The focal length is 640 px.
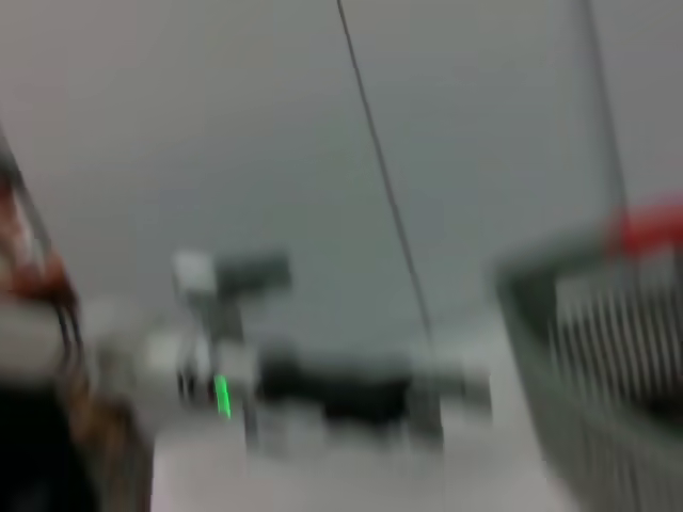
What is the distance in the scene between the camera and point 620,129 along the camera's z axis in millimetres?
782

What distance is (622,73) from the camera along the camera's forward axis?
0.744m

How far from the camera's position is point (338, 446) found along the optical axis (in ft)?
2.510

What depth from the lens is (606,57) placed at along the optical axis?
76.8 cm

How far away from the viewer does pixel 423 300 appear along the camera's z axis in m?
0.867

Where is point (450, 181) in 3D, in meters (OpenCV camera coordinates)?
(0.132, -0.098, 0.834)

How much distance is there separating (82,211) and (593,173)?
2.123 ft

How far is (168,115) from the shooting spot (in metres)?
0.763

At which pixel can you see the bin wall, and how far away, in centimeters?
(598, 364), 57.7 centimeters

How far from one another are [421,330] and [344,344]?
107 millimetres

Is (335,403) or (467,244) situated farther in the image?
(467,244)

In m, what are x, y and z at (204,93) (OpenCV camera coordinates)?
(-0.169, -0.194, 0.764)

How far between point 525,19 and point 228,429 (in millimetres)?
648

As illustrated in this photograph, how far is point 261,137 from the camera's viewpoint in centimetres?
78.4

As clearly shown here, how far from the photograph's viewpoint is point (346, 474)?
0.700 m

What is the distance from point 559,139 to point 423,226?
210 millimetres

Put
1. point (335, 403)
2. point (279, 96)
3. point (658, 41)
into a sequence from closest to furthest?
point (335, 403)
point (658, 41)
point (279, 96)

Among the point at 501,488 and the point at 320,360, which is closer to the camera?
the point at 501,488
